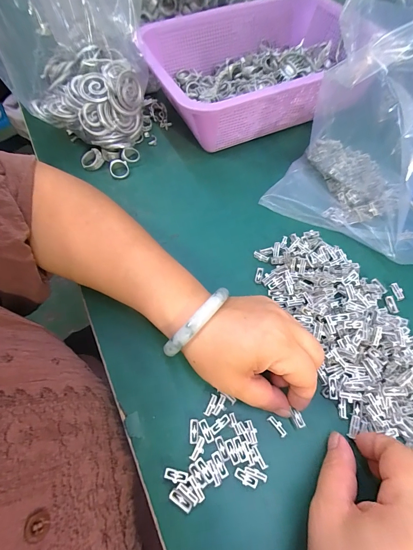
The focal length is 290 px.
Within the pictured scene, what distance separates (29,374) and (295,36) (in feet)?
1.953

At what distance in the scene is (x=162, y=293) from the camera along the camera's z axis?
0.700 ft

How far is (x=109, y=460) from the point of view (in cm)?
20.8

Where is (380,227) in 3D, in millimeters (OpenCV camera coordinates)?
(184, -51, 304)

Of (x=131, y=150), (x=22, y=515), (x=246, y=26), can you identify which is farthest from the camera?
(x=246, y=26)

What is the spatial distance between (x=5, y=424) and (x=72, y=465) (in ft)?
0.159

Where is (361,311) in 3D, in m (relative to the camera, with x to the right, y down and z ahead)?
(0.135, 0.032, 0.251)

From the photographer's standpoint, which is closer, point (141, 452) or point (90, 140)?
point (141, 452)

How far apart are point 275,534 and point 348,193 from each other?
319 millimetres

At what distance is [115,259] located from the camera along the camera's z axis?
0.227 meters

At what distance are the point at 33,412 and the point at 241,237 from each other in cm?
23.5

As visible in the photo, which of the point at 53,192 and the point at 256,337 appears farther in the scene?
the point at 53,192

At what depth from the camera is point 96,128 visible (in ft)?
1.134

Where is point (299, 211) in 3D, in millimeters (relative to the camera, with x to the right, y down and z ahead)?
(105, -71, 324)

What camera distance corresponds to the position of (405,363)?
228mm

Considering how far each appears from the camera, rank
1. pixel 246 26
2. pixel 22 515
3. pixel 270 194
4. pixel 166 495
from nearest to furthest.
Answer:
pixel 22 515
pixel 166 495
pixel 270 194
pixel 246 26

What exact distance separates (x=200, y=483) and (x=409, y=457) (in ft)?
0.437

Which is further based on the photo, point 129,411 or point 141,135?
point 141,135

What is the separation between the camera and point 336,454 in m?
0.196

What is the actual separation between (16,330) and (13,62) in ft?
0.966

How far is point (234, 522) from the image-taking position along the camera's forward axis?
0.194 meters

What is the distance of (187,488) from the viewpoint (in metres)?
0.200

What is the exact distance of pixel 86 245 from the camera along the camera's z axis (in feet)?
0.760
